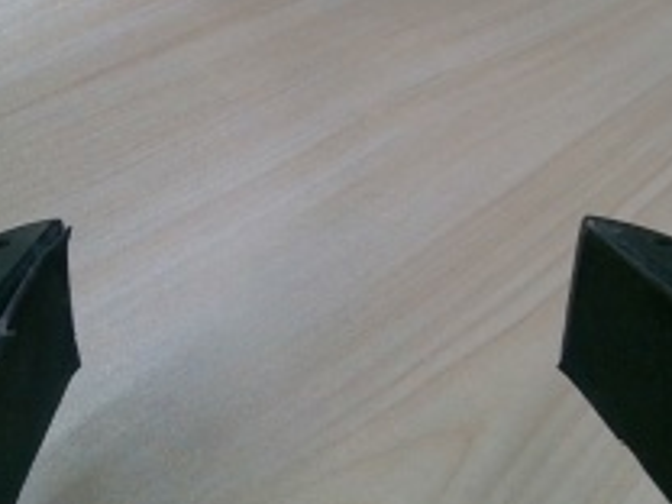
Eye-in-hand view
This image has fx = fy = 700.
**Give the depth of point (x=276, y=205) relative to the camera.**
Around 16.8 centimeters

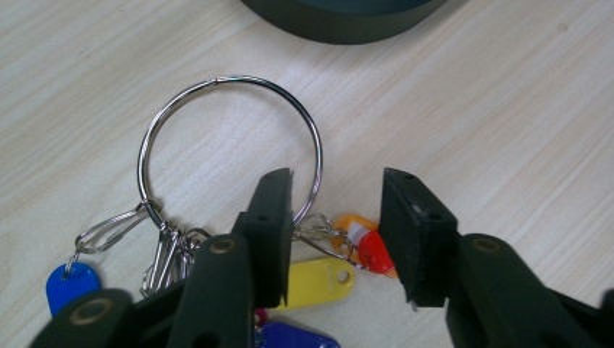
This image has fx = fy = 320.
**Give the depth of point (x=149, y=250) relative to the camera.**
Around 15.0 centimeters

